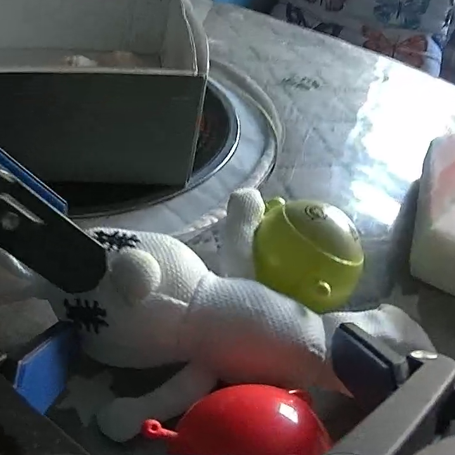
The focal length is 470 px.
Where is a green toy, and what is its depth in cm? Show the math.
Pixel: (308, 255)
Endpoints: (254, 231), (361, 273)
Size in pixels = sqrt((361 - 254)^2 + (273 - 231)^2) = 115 px
True size: about 4.4 cm
Depth = focal length * true size / size in pixels = 470 * 4.4 / 115 = 18.0 cm
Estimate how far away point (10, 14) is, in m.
0.354
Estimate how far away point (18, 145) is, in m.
0.233
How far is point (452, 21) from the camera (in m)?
1.373
